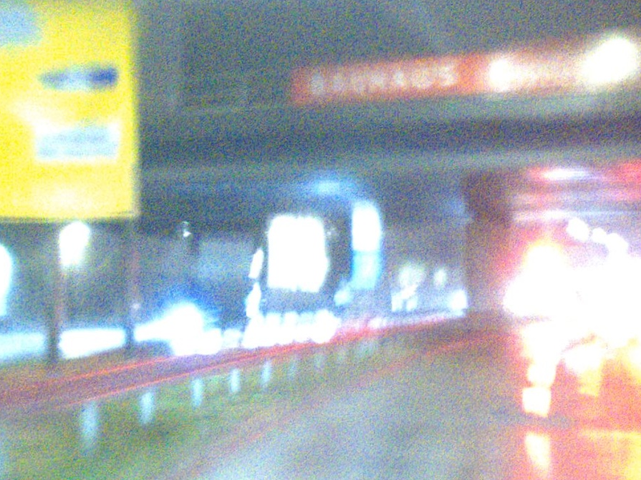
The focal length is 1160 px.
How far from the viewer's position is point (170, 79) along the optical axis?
614 inches

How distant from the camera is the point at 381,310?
2944 cm

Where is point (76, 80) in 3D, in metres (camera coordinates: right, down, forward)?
(-3.22, -2.01, 15.72)

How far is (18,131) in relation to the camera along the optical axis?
15846 millimetres

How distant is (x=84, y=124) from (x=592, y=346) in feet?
86.7

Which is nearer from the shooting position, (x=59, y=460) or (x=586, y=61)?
(x=59, y=460)

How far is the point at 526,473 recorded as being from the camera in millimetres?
10753

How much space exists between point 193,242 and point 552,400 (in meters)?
6.30

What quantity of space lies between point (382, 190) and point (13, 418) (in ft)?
72.1

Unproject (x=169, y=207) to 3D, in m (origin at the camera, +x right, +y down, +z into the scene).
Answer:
(-2.00, -0.41, 15.63)

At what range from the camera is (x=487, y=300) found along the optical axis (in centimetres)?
5252

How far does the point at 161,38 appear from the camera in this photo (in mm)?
15655

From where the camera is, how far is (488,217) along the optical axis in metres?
53.2

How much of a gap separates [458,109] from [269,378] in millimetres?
13589

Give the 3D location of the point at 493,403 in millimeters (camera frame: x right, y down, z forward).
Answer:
(2678, 2411, 17675)

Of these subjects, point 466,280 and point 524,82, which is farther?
point 466,280

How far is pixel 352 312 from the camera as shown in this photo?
29.5 m

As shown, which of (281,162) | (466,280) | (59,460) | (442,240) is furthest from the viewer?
(466,280)

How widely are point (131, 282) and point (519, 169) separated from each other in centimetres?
1669

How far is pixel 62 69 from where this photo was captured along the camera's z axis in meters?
15.8

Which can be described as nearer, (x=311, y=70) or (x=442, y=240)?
(x=442, y=240)

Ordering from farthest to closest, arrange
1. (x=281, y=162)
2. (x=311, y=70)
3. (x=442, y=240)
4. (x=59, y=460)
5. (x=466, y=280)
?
(x=466, y=280) → (x=281, y=162) → (x=311, y=70) → (x=442, y=240) → (x=59, y=460)

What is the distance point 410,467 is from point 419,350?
1843cm
